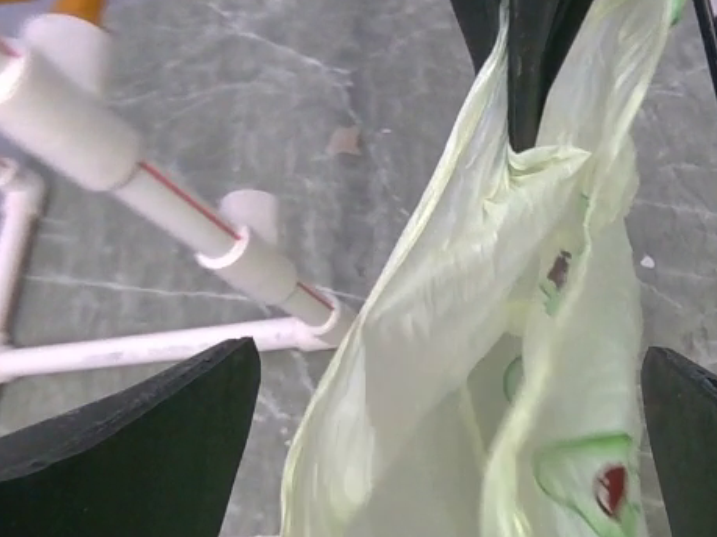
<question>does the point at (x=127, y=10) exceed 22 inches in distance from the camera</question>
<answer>Yes</answer>
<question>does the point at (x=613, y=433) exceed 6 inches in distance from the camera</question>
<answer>Yes</answer>
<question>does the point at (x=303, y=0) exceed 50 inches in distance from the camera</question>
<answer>No</answer>
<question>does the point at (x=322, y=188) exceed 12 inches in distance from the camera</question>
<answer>Yes</answer>
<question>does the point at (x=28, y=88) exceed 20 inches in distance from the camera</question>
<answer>No</answer>
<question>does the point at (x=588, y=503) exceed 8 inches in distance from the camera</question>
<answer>Yes</answer>
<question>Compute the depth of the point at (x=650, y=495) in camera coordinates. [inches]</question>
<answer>16.1</answer>
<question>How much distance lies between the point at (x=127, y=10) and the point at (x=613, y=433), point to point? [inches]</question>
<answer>30.9</answer>
